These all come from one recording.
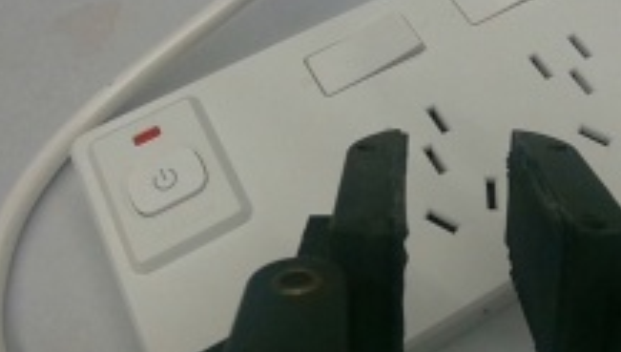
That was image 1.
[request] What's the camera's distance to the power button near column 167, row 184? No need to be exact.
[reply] 0.15 m
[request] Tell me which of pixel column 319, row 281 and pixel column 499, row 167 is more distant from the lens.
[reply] pixel column 499, row 167
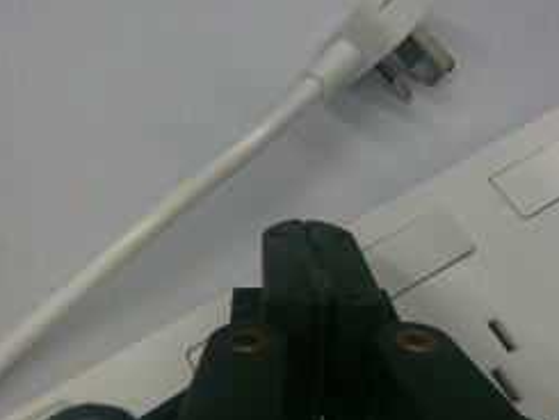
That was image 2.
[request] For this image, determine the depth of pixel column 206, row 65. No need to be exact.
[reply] 0.19 m
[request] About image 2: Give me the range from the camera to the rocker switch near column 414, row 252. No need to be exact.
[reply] 0.12 m
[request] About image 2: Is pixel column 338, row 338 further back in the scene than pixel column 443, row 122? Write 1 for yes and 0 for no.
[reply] 0
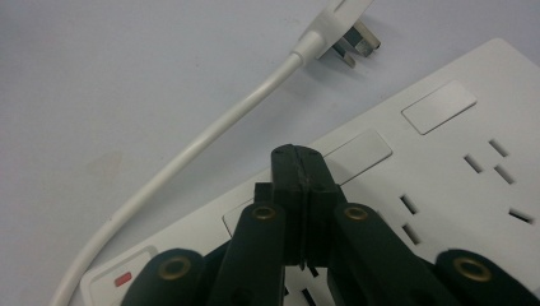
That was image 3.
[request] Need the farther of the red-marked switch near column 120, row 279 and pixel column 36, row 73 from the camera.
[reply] pixel column 36, row 73
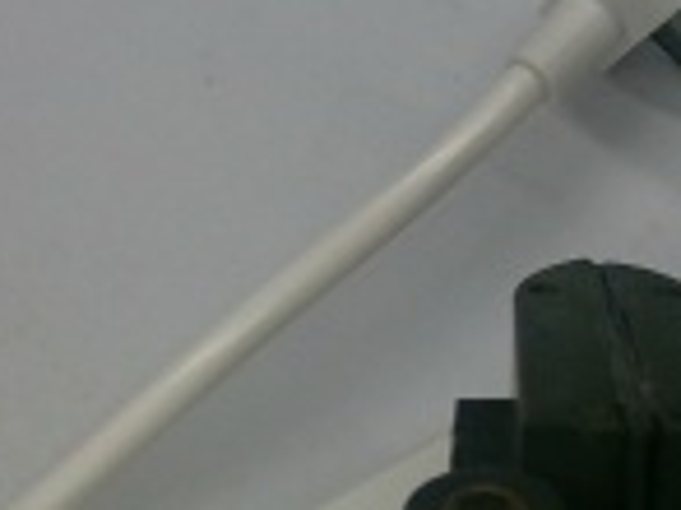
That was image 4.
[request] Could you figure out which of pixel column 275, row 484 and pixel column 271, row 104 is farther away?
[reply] pixel column 271, row 104
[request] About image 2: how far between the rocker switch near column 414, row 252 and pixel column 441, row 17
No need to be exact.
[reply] 0.11 m
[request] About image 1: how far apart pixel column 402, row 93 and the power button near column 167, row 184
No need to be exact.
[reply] 0.06 m
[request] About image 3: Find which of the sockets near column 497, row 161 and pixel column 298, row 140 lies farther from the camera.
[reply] pixel column 298, row 140
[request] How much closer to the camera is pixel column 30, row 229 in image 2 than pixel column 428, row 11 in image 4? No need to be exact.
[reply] 0.03 m
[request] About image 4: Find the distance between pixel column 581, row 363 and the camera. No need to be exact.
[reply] 0.08 m
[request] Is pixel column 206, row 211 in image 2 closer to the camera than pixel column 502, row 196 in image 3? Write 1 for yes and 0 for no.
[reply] 0
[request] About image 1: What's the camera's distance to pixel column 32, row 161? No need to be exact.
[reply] 0.19 m
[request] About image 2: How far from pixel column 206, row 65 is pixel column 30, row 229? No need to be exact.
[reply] 0.09 m
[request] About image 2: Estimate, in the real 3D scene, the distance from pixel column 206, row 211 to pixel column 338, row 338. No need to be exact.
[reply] 0.09 m
